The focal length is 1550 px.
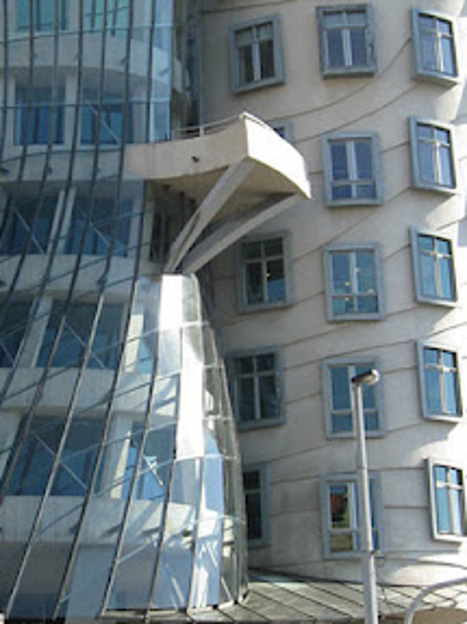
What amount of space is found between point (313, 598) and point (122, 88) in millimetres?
14356

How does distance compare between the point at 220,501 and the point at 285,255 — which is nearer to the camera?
the point at 220,501

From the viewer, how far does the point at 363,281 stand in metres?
44.0

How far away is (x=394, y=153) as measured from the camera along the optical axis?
45.0 m

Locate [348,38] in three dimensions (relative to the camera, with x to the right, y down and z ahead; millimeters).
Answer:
(3369, -8035, 45843)

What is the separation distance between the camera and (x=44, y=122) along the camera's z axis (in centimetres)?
4131

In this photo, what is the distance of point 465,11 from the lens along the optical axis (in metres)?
47.4

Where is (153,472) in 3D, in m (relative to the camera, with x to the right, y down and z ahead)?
(-1.83, 3.65, 35.29)

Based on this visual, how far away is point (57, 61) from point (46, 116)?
4.99 feet

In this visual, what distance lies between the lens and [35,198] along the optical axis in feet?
132

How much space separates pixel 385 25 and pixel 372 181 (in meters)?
4.92

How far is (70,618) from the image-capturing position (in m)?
33.3

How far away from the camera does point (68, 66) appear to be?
41.5 meters

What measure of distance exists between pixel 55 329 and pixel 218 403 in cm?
470

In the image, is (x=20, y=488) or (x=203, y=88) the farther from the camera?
(x=203, y=88)

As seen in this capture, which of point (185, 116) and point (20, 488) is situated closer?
point (20, 488)

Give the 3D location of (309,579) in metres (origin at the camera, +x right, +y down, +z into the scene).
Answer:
(2.01, 7.12, 41.75)

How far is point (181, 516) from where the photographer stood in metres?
35.2

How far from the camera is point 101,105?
41440 millimetres

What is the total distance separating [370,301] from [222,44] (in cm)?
958

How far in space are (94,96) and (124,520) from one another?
12697mm
